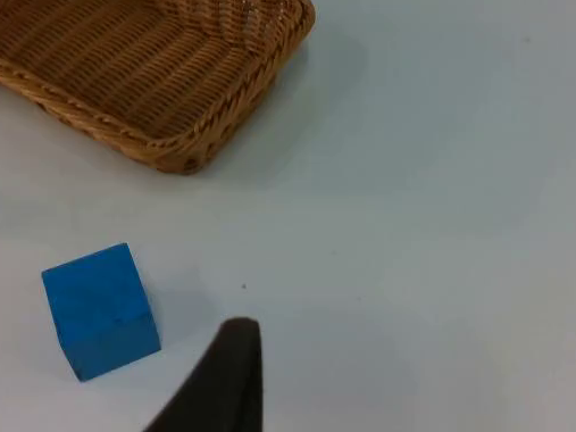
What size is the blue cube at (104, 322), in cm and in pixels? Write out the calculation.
True size: about 6.8 cm
Endpoints: (81, 257), (120, 366)
Apparent size = sqrt((120 - 81)^2 + (366 - 257)^2) = 116 px
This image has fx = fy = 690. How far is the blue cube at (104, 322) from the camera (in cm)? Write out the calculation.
Distance = focal length * true size / apparent size = 690 * 6.8 / 116 = 40.4 cm
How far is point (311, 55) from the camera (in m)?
0.59
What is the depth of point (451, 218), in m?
0.48
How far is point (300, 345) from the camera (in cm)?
42.2
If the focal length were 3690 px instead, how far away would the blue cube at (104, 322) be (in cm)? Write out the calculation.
Distance = focal length * true size / apparent size = 3690 * 6.8 / 116 = 216.3 cm
